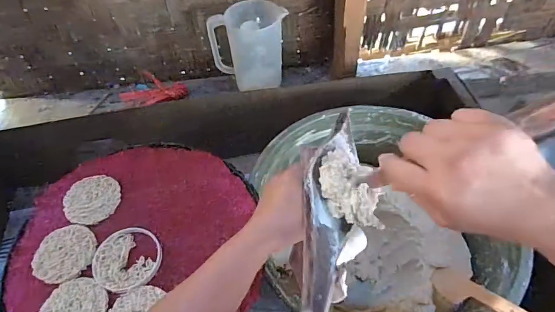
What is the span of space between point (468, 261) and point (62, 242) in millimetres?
627

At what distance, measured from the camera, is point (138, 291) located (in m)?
0.48

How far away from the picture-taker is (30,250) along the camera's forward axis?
0.53 metres

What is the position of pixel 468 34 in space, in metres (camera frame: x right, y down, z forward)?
(0.454, -0.289, 0.930)

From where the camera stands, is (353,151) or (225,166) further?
(225,166)

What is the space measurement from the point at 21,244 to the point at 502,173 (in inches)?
23.20

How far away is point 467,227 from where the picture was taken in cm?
27.5

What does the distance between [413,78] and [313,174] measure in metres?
0.52

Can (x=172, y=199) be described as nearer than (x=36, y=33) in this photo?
Yes

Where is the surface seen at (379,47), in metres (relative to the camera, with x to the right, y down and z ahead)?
(0.243, -0.261, 0.932)

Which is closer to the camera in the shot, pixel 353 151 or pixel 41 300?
pixel 353 151

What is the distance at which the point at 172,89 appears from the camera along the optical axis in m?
0.87

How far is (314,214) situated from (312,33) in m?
0.62

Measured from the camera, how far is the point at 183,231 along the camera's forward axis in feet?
1.77

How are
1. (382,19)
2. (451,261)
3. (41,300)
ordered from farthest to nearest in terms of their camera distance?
1. (382,19)
2. (451,261)
3. (41,300)

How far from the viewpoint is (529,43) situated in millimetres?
956

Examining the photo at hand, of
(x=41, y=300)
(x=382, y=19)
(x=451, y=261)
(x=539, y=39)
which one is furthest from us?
(x=539, y=39)

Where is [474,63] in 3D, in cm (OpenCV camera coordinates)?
(46.3, -21.9, 92.2)

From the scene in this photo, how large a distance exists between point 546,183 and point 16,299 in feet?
1.88

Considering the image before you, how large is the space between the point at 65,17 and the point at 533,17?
103.4 cm

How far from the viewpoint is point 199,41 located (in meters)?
0.84

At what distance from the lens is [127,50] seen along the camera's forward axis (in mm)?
832

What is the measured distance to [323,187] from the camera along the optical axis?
35.1 cm
